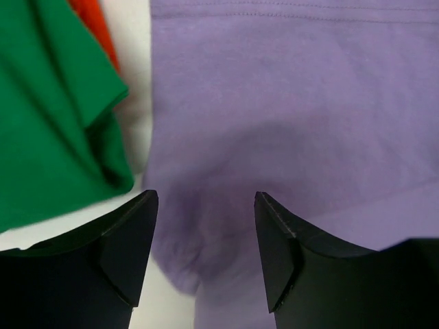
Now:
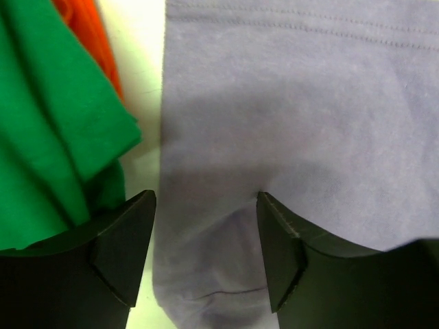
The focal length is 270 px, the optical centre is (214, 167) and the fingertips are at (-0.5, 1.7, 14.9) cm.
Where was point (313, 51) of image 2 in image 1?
[267, 32]
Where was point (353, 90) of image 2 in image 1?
[305, 61]
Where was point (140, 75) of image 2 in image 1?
[134, 59]
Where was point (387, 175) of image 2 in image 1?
[343, 132]
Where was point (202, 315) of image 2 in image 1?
[191, 268]
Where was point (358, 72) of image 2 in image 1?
[307, 46]
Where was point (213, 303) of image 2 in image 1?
[200, 256]
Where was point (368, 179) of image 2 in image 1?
[327, 136]
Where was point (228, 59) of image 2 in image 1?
[201, 45]
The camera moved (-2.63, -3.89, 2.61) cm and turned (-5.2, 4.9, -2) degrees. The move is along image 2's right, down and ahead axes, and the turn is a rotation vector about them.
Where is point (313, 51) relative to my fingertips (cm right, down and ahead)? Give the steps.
Match in image 1: (267, 32)
Lens distortion: small
Corrected for the turn = (267, 32) rotated by (5.2, -4.9, 2) degrees = (251, 4)
Shift in x = 251 - 313 = -62 px
Pixels from centre = 251 - 214 = 37 px
Depth = (focal length * move right - pixels from centre * move ahead) / shift = (270 * (-2.63) - 37 * 2.61) / (-62) = (-710.1 - 96.57) / (-62) = -806.67 / (-62) = 13.0 cm
Right of the camera = (x - centre x) * depth / focal length = (313 - 214) * 13.0 / 270 = 4.8 cm
Down from the camera = (y - centre y) * depth / focal length = (51 - 167) * 13.0 / 270 = -5.6 cm
Offset = (right, down, depth) - fingertips = (4.8, -5.6, 13.0) - (-0.5, 1.7, 14.9) = (5.3, -7.3, -1.9) cm
Between the fingers? no
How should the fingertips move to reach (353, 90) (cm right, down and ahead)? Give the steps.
Match in image 1: (305, 61)
Lens distortion: small
Corrected for the turn = (305, 61) rotated by (5.2, -4.9, 2) degrees = (287, 38)
Shift in x = 287 - 353 = -66 px
Pixels from centre = 287 - 214 = 73 px
Depth = (focal length * move right - pixels from centre * move ahead) / shift = (270 * (-2.63) - 73 * 2.61) / (-66) = (-710.1 - 190.53) / (-66) = -900.63 / (-66) = 13.6 cm
Right of the camera = (x - centre x) * depth / focal length = (353 - 214) * 13.6 / 270 = 7.0 cm
Down from the camera = (y - centre y) * depth / focal length = (90 - 167) * 13.6 / 270 = -3.9 cm
Offset = (right, down, depth) - fingertips = (7.0, -3.9, 13.6) - (-0.5, 1.7, 14.9) = (7.5, -5.6, -1.3) cm
Between the fingers? no
